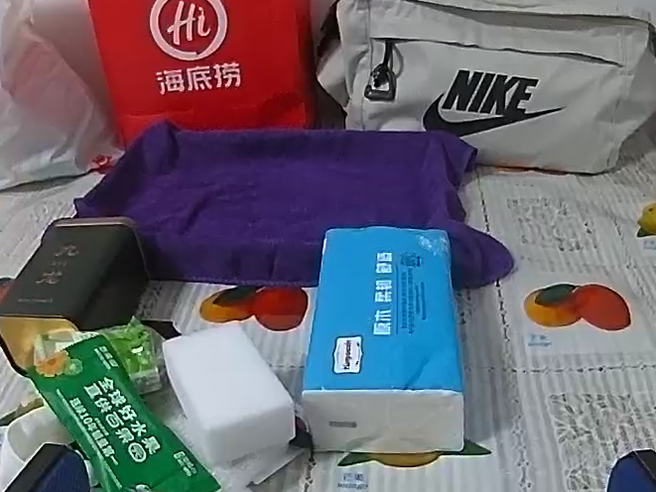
If you rotated this photo by 180 degrees, would the green packet at x=151, y=480 be the higher of the two, compared with the blue tissue pack at x=383, y=373?
=> yes
Would a person facing the camera need to reach to their right to get the green packet at x=151, y=480?
=> yes
If a robot sorting these two by position mixed up its rule and ordered them right-to-left instead of left-to-right, which comes first, the green packet at x=151, y=480 or the blue tissue pack at x=383, y=373?
=> the blue tissue pack
